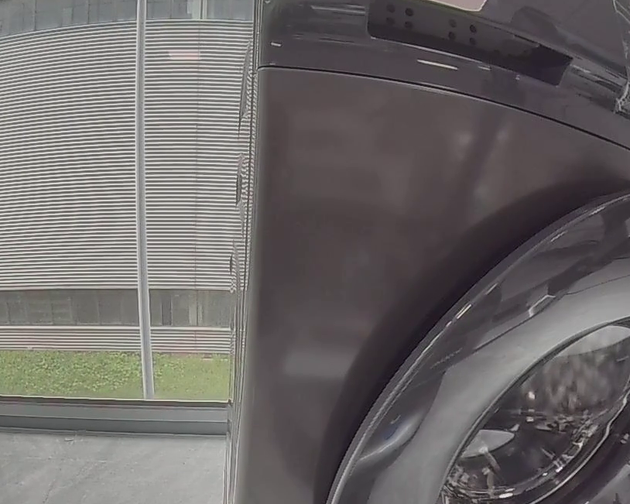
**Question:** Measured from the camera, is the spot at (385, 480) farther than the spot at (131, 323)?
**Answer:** No

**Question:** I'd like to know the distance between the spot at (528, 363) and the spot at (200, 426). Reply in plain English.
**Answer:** Somewhere around 91.9 cm.

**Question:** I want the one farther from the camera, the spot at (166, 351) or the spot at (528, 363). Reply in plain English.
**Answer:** The spot at (166, 351) is more distant.

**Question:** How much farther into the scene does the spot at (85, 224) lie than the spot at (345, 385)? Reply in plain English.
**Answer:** 63.7 cm.

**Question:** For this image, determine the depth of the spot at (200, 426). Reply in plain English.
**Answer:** 95.2 cm from the camera.

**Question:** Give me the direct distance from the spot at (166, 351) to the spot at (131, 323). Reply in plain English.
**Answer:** It comes to 11.8 cm.

